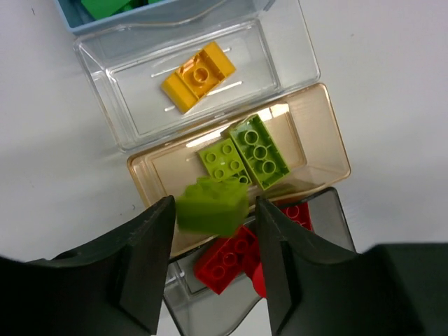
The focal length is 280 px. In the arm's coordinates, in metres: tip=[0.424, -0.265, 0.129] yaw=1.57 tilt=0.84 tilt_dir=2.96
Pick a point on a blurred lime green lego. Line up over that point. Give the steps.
Blurred lime green lego: at (212, 205)
Going straight down, the gripper lands at: (214, 202)
Error right in the image ≈ -0.002 m
Error up in the image ≈ 0.000 m
Image right, in the arm's axes = (cos(yaw), sin(yaw)) = (cos(1.57), sin(1.57)) = (0.001, 1.000)
Image up, in the arm's axes = (-sin(yaw), cos(yaw)) = (-1.000, 0.001)
Move = error right × image right + error up × image up = -0.002 × (0.001, 1.000) + 0.000 × (-1.000, 0.001) = (0.000, -0.002) m
Goal = tip + move = (0.424, -0.265) + (0.000, -0.002) = (0.424, -0.267) m
Length of the move = √(0.000² + (-0.002)²) = 0.002 m
Lined up before moving (within 0.02 m)? 0.002 < 0.02, so yes
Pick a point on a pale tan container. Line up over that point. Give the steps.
Pale tan container: at (329, 140)
Going straight down, the gripper lands at: (214, 202)
Error right in the image ≈ 0.108 m
Error up in the image ≈ 0.038 m
Image right, in the arm's axes = (cos(yaw), sin(yaw)) = (cos(1.57), sin(1.57)) = (0.001, 1.000)
Image up, in the arm's axes = (-sin(yaw), cos(yaw)) = (-1.000, 0.001)
Move = error right × image right + error up × image up = 0.108 × (0.001, 1.000) + 0.038 × (-1.000, 0.001) = (-0.038, 0.108) m
Goal = tip + move = (0.424, -0.265) + (-0.038, 0.108) = (0.386, -0.157) m
Length of the move = √((-0.038)² + 0.108²) = 0.114 m
Lined up before moving (within 0.02 m)? 0.114 ≥ 0.02, so no
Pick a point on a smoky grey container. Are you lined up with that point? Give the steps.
Smoky grey container: at (343, 224)
Going straight down, the gripper lands at: (214, 202)
Error right in the image ≈ 0.119 m
Error up in the image ≈ -0.033 m
Image right, in the arm's axes = (cos(yaw), sin(yaw)) = (cos(1.57), sin(1.57)) = (0.001, 1.000)
Image up, in the arm's axes = (-sin(yaw), cos(yaw)) = (-1.000, 0.001)
Move = error right × image right + error up × image up = 0.119 × (0.001, 1.000) + (-0.033) × (-1.000, 0.001) = (0.033, 0.119) m
Goal = tip + move = (0.424, -0.265) + (0.033, 0.119) = (0.457, -0.146) m
Length of the move = √(0.033² + 0.119²) = 0.123 m
Lined up (within 0.02 m)? 0.123 ≥ 0.02, so no
